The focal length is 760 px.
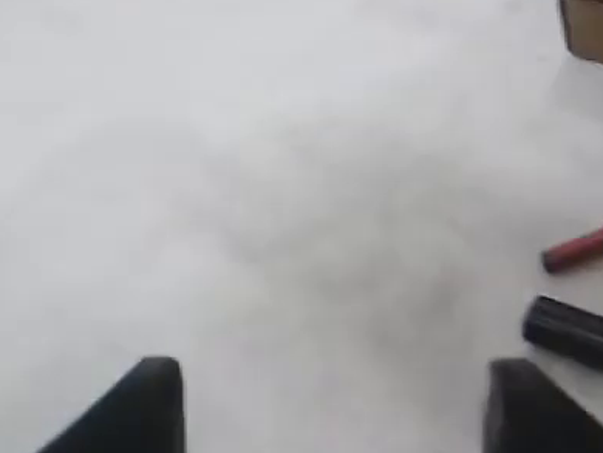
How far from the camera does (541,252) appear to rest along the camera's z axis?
0.291 meters

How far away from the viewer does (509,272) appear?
299 mm

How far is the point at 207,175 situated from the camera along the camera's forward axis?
0.399 metres

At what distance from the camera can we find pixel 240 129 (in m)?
0.410

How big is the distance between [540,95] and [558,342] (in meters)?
0.130

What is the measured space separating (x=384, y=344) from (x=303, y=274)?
5.4 cm

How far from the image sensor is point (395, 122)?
1.208 ft

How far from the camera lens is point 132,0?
53.0cm

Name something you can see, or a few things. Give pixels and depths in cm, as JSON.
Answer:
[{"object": "worktop", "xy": [153, 177], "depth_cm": 41.4}]

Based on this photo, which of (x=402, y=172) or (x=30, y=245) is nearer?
(x=402, y=172)

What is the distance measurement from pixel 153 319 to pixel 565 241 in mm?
187

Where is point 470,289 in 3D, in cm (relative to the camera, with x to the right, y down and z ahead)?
(6.8, 2.5, 30.2)

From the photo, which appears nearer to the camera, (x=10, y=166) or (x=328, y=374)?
(x=328, y=374)

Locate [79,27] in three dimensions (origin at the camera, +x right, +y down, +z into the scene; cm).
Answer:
(-15.4, -13.9, 53.7)

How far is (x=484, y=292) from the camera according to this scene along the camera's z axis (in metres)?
0.299

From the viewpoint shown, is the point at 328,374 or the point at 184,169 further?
the point at 184,169

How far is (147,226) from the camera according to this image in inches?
15.53

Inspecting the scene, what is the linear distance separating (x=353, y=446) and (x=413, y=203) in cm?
11.0
